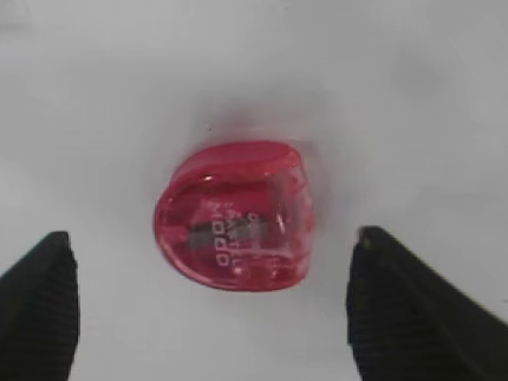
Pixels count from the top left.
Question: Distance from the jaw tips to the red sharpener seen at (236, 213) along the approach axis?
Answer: The red sharpener seen at (236, 213) lies ahead of the gripper tips, along the gripper axis, by 2.4 centimeters.

